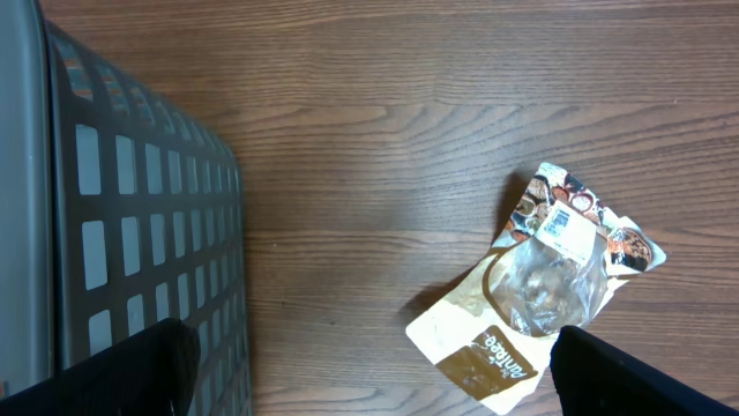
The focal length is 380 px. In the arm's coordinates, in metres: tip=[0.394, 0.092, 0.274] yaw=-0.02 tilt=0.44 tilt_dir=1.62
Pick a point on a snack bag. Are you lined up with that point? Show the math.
Snack bag: at (568, 252)
Spot straight below the gripper: (378, 237)
Error right in the image: about 0.165 m
Error up in the image: about -0.008 m
Image right, in the arm's axes = (cos(yaw), sin(yaw)) = (cos(-0.02), sin(-0.02)) = (1.000, -0.020)
Image up, in the arm's axes = (-sin(yaw), cos(yaw)) = (0.020, 1.000)
Move = error right * image right + error up * image up = 0.165 * (1.000, -0.020) + (-0.008) * (0.020, 1.000) = (0.165, -0.011) m
Target = tip + move = (0.394, 0.092) + (0.165, -0.011) = (0.559, 0.081) m
Distance to move = sqrt(0.165^2 + (-0.011)^2) = 0.165 m
Lined up (within 0.02 m)? 0.165 >= 0.02, so no
